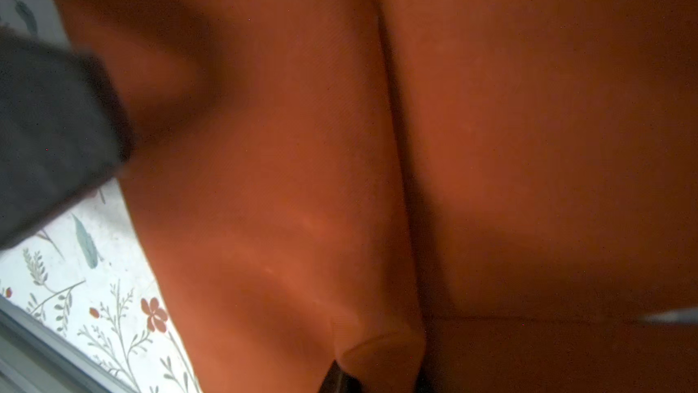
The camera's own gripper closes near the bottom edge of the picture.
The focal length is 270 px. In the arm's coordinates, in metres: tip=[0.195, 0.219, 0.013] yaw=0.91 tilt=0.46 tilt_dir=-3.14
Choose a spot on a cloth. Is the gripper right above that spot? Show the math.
Cloth: at (481, 160)
Spot straight below the gripper: (382, 373)
Error right in the image ≈ 0.029 m
Error up in the image ≈ 0.067 m
Image right, in the arm's axes = (cos(yaw), sin(yaw)) = (cos(0.91), sin(0.91)) = (0.614, 0.790)
Image up, in the arm's axes = (-sin(yaw), cos(yaw)) = (-0.790, 0.614)
Move = error right · image right + error up · image up = 0.029 · (0.614, 0.790) + 0.067 · (-0.790, 0.614) = (-0.035, 0.064) m
Target = tip + move = (0.195, 0.219) + (-0.035, 0.064) = (0.160, 0.283) m
Length of the move = √((-0.035)² + 0.064²) = 0.073 m
Lined up (within 0.02 m)? 0.073 ≥ 0.02, so no
